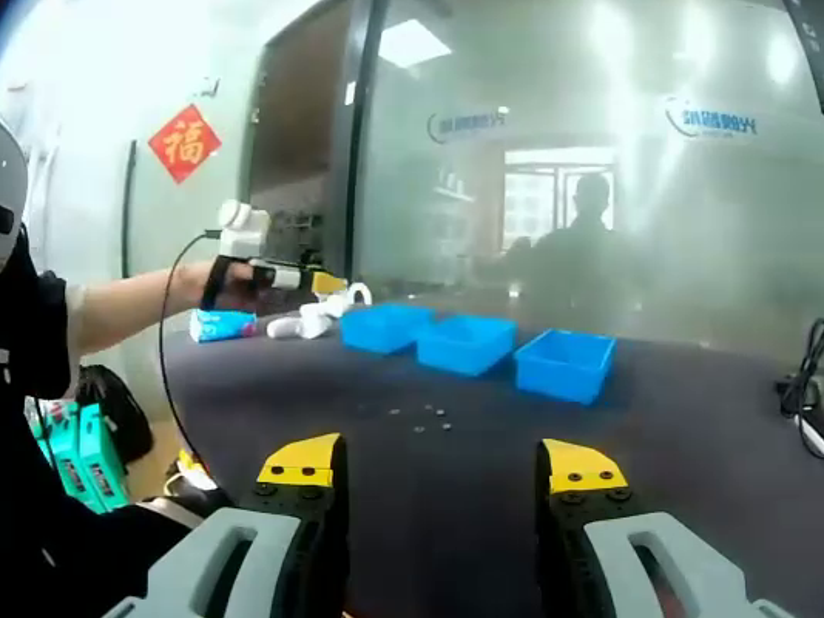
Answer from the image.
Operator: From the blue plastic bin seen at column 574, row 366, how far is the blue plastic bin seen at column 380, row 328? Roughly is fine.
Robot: 32 cm
